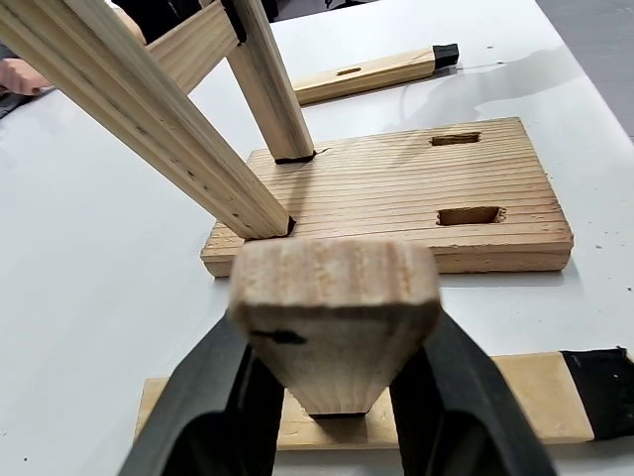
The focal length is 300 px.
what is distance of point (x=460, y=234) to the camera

0.179 m.

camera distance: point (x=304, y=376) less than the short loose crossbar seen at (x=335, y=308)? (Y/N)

N.

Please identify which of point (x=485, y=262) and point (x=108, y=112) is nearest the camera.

Point (x=108, y=112).

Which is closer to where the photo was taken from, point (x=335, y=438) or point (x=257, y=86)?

Point (x=335, y=438).

